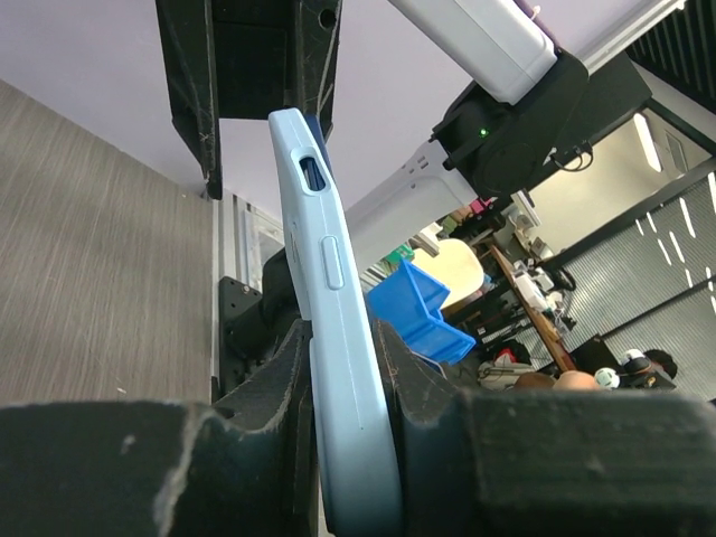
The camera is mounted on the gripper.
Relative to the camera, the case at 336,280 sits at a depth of 9.7 cm.
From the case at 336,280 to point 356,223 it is 36.2 cm.
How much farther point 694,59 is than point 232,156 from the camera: 277.6 cm.
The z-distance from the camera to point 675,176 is 392.3 cm.
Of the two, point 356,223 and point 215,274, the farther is point 215,274.
